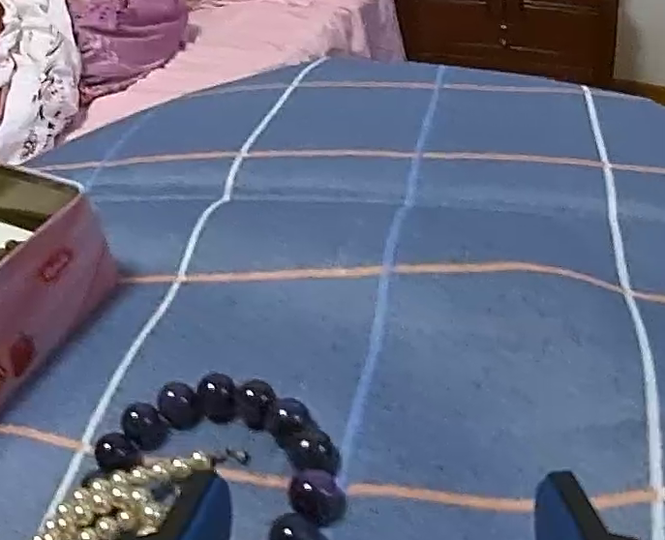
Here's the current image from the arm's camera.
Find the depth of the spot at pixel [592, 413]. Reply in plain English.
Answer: It's 163 millimeters away.
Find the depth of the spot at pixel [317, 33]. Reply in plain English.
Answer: It's 1038 millimeters away.
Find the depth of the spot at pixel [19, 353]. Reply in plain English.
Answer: It's 213 millimeters away.
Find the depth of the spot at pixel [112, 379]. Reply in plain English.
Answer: It's 209 millimeters away.
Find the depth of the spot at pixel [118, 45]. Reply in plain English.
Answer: It's 919 millimeters away.
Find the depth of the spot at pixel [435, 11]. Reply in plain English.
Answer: It's 1328 millimeters away.
